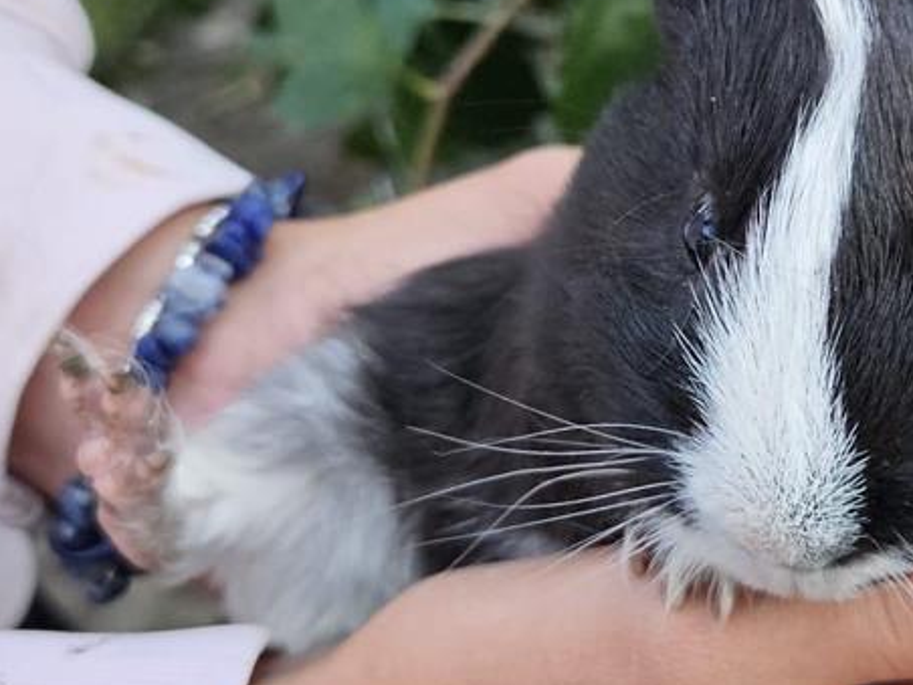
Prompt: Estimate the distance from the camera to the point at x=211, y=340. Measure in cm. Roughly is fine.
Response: 28 centimeters.

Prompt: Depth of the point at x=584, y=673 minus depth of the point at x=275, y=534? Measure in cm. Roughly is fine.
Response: -7 centimeters.

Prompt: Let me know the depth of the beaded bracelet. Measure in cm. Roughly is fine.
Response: 27 centimeters.

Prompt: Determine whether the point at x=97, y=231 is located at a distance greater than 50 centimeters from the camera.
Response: No.

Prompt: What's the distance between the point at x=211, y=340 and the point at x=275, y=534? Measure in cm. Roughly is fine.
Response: 4 centimeters.

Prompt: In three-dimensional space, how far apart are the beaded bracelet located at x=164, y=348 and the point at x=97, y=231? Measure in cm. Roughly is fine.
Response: 3 centimeters.

